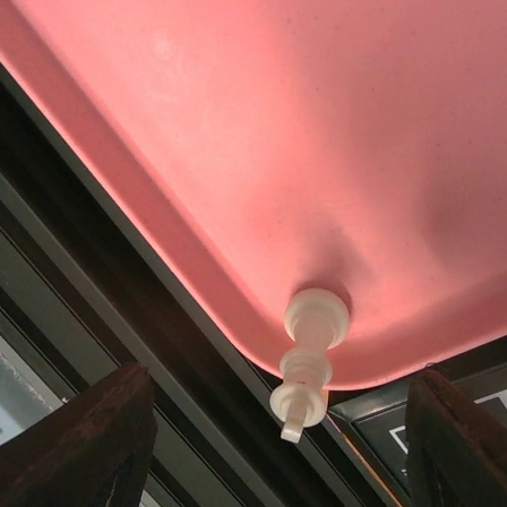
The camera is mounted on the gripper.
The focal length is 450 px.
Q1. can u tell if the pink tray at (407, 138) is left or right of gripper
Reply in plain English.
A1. The lateral correction needed for the pink tray at (407, 138) is to the right.

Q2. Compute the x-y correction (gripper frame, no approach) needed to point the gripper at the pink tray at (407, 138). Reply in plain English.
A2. Aligning the claw with the pink tray at (407, 138) in gripper coordinates takes 3.0 cm to the right and 4.6 cm up.

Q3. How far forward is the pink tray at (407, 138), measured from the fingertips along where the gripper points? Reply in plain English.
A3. Projected onto the approach axis, the distance from the fingertips to the pink tray at (407, 138) comes to 3.9 cm.

